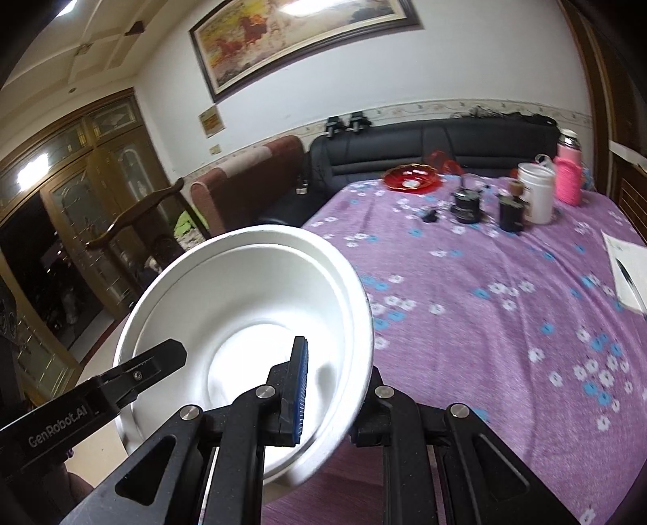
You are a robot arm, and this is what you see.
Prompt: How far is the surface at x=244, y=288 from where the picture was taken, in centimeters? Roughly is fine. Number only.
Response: 16

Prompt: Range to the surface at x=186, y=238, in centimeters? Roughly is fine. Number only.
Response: 224

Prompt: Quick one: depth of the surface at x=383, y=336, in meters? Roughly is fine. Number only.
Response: 0.29

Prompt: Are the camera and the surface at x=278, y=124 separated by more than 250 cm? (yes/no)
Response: no

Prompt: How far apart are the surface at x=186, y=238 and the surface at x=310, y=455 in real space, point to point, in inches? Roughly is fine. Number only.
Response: 103

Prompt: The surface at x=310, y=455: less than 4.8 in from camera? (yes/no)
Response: yes

